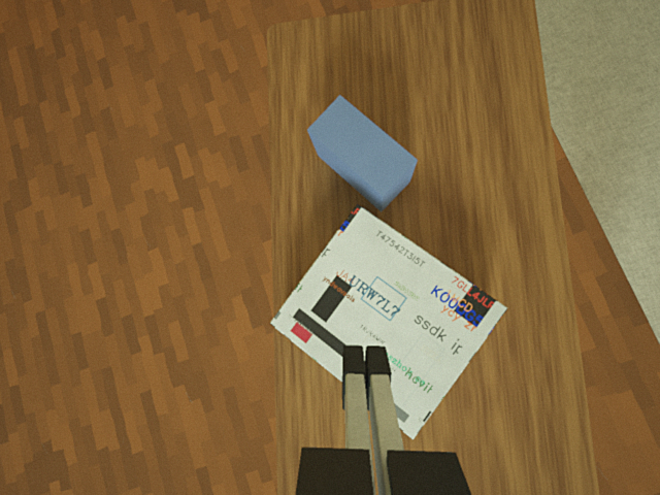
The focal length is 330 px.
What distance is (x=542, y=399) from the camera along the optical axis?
0.288 metres

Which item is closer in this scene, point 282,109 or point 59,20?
point 282,109

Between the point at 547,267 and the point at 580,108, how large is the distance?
89.6 cm

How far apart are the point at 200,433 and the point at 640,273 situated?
3.531 feet

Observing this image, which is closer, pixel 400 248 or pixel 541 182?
pixel 400 248

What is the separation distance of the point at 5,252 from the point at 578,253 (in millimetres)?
592

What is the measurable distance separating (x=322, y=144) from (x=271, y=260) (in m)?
0.123

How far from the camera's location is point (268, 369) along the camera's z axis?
0.322m

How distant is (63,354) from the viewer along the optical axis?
35.2 cm

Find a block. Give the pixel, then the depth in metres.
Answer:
(362, 153), 0.274 metres

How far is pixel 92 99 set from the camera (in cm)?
38.4

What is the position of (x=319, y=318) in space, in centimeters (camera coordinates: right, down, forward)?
(-0.9, 5.9, 27.8)

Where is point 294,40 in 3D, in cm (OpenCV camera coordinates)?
(-3.8, -22.2, 35.8)

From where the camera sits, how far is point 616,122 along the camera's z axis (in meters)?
0.910

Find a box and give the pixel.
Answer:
(391, 311)

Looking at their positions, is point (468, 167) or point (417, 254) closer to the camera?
point (417, 254)

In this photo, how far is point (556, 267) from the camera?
0.299m

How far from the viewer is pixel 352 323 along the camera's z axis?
0.899 feet

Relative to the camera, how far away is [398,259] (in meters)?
0.275
